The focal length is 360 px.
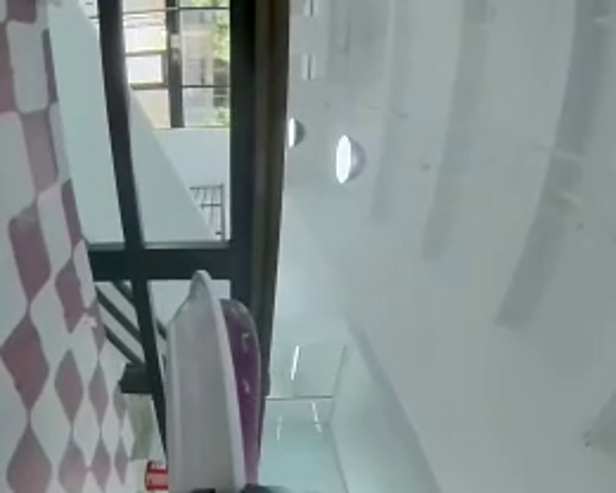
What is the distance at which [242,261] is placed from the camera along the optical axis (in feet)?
1.981

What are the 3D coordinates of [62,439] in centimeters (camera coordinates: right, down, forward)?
(-28.8, 22.8, 32.0)

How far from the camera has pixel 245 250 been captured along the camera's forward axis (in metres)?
0.594

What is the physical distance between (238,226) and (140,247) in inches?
6.76

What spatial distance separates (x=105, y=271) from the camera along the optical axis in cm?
56.2

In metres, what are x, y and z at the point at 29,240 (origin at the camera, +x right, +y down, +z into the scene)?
(-0.280, -0.018, 0.299)

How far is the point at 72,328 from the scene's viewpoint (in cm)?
38.8

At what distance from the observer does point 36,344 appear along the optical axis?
0.294m

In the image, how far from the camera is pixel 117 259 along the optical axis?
1.841ft

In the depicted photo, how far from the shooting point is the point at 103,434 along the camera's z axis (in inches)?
18.07

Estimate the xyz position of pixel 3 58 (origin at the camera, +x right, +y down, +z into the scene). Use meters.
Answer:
(-0.264, -0.194, 0.248)

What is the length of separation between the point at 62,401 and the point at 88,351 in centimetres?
10.9

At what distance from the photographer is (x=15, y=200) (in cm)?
27.5

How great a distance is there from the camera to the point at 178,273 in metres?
0.601

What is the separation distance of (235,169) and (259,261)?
157 mm
